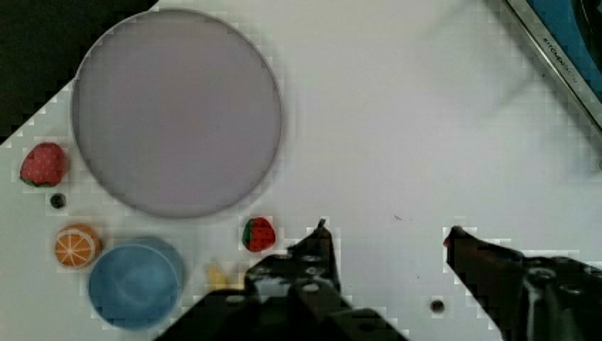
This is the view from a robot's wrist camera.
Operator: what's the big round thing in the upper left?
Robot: a grey plate
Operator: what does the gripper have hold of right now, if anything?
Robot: nothing
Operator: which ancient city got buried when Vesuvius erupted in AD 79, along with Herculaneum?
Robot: Pompeii
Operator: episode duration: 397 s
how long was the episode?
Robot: 397 s
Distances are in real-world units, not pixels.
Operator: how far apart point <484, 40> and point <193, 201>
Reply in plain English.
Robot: The estimated distance from point <193, 201> to point <484, 40> is 41.1cm.
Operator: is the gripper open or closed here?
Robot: It's open, with a wide gap between the fingers.
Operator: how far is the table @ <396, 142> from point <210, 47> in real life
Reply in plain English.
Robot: Point <210, 47> and the table @ <396, 142> sit about 25.5cm from each other.
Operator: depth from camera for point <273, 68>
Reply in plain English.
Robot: The depth of point <273, 68> is 54.8cm.
